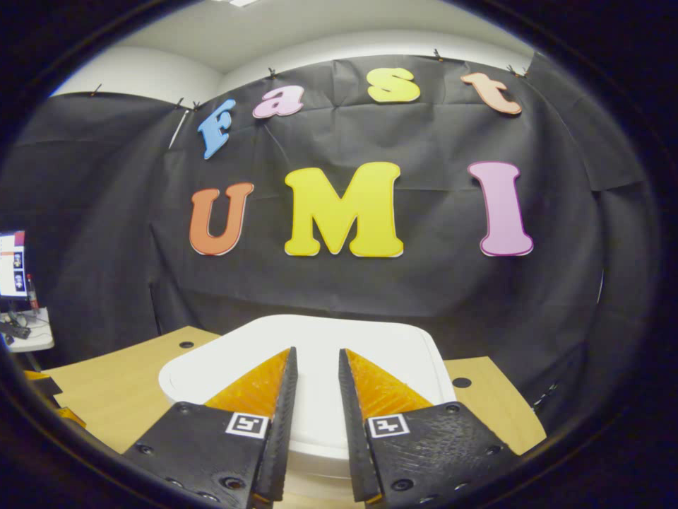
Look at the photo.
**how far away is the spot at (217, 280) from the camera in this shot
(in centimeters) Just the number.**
73.5

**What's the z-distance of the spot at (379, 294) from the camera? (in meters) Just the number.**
0.595

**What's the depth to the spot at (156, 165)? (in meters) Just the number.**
0.794

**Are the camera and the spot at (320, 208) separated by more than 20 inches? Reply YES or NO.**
YES

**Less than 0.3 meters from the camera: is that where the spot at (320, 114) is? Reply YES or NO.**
NO

